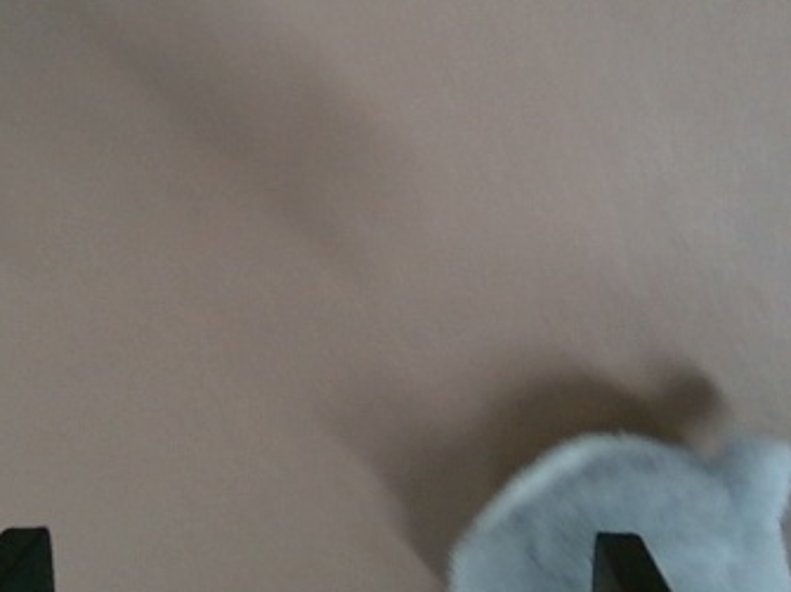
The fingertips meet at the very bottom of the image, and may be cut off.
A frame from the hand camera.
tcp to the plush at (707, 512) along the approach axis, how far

Estimated 2.5 inches.

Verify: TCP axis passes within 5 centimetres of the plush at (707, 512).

No

